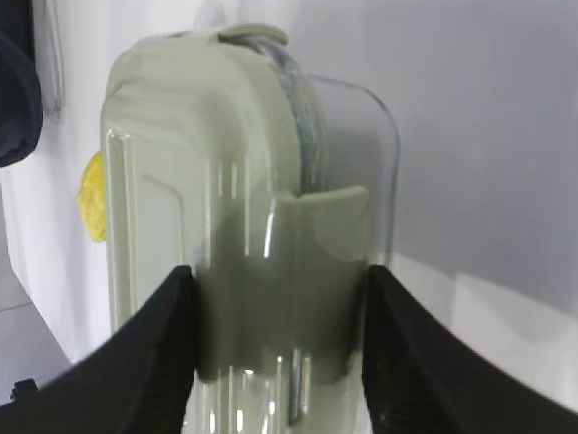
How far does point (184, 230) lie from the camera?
0.11 m

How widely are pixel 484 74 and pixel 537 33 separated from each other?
1.5 cm

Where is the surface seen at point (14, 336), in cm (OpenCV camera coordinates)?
(-60.1, 26.1, 108.4)

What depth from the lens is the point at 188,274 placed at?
113 mm

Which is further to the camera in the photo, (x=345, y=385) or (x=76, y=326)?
(x=76, y=326)

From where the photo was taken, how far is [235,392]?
0.349ft

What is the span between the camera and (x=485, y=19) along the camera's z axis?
116 mm

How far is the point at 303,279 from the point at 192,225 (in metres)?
0.03

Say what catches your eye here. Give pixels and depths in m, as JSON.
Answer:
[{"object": "pale sage-green snap-on lid", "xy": [232, 196], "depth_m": 0.097}]

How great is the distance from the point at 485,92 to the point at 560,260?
0.140ft

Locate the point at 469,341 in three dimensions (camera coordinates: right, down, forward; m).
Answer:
(0.049, 0.034, 0.136)

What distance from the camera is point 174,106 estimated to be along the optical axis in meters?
0.11

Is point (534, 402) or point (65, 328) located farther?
point (65, 328)

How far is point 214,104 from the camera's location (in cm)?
9.9

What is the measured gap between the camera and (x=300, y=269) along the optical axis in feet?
0.31

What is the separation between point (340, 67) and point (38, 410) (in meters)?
0.13

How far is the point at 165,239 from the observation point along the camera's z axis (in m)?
0.13

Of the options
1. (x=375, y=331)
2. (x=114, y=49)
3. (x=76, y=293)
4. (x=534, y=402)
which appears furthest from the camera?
(x=76, y=293)
